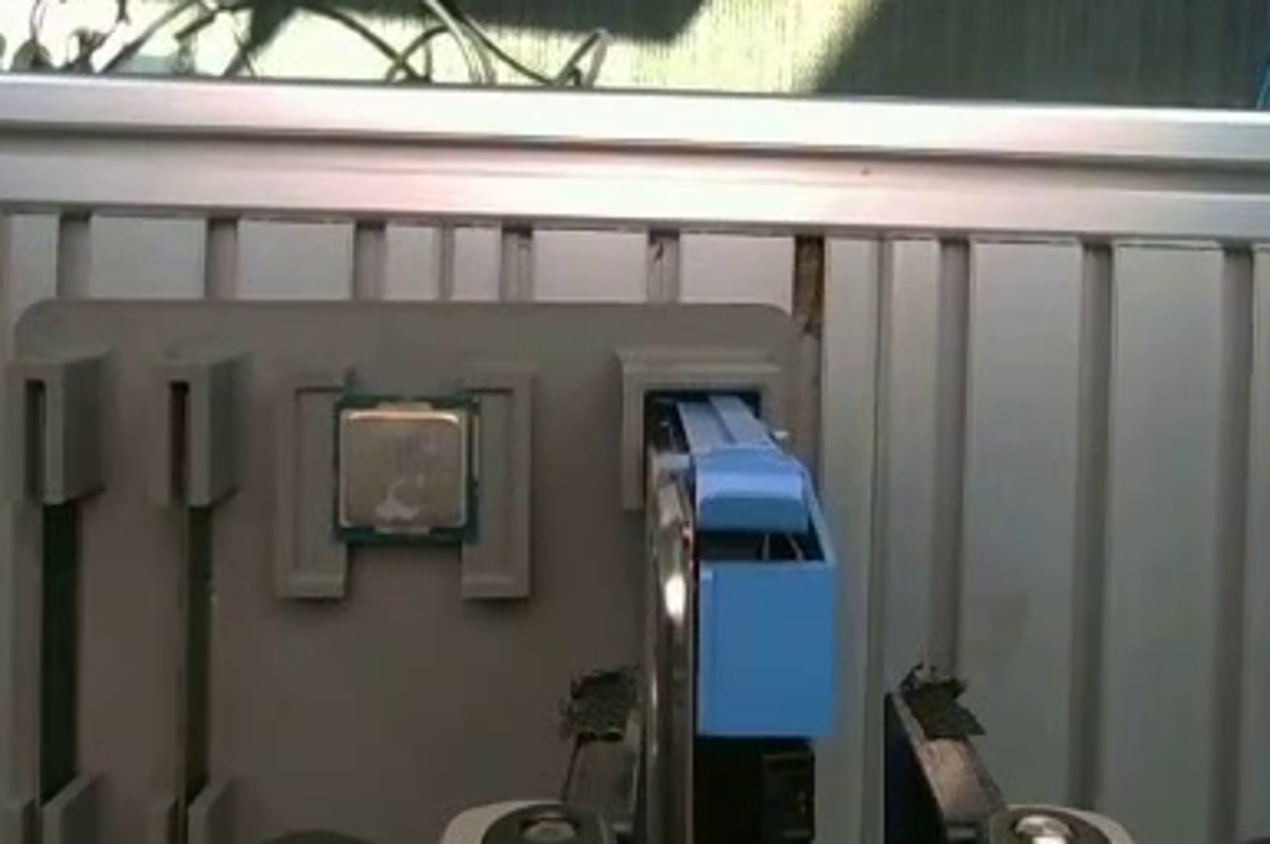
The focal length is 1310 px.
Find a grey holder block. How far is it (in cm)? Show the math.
Pixel: (499, 555)
Endpoints: (496, 598), (500, 364)
Apparent size = √((500 - 496)² + (598 - 364)²) = 234 px
True size ≈ 5.9 cm
Depth = focal length × true size / apparent size = 1310 × 5.9 / 234 = 33.0 cm
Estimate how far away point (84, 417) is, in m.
0.33
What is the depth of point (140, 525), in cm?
33.7
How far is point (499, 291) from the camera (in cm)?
35.1
